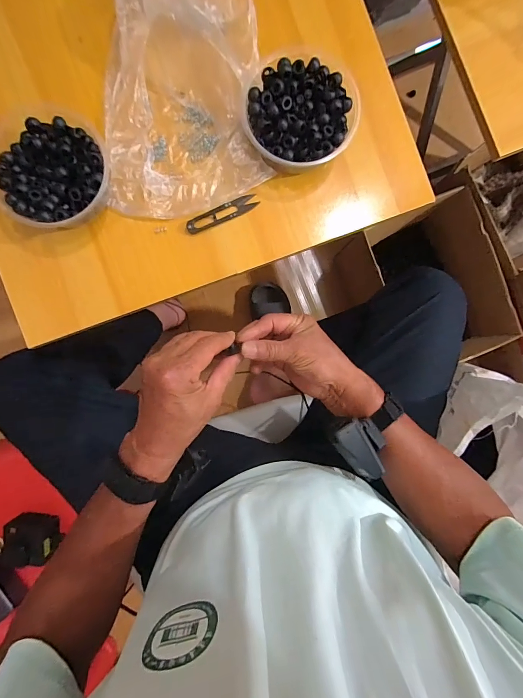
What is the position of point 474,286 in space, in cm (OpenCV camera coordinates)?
(51.9, -15.2, 81.6)

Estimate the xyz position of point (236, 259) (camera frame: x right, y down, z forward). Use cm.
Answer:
(-3.4, -12.2, 46.0)

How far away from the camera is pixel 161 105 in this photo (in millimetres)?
451

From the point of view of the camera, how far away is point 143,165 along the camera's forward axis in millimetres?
442

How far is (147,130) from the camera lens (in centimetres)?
44.7

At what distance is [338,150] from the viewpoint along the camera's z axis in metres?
0.42

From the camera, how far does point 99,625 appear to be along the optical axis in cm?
32.1

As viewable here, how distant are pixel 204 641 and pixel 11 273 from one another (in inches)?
18.54

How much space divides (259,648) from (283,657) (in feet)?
0.05

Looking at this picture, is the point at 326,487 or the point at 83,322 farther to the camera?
the point at 83,322

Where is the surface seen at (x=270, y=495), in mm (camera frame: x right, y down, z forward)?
(9, 143, 327)

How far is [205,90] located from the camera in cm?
44.0

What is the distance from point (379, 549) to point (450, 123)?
3.772ft

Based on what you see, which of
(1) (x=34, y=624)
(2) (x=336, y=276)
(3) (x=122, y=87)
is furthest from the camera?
(2) (x=336, y=276)

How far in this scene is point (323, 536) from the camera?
279 millimetres

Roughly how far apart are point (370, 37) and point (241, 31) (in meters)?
0.17

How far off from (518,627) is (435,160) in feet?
3.44

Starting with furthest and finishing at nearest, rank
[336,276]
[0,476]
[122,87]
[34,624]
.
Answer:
[336,276]
[0,476]
[122,87]
[34,624]

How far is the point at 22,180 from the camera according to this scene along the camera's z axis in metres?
0.41

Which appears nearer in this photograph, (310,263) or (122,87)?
(122,87)

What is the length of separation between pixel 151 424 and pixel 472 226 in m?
0.81

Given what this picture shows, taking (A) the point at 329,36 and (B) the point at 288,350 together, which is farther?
(A) the point at 329,36

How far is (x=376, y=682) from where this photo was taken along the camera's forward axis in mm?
176
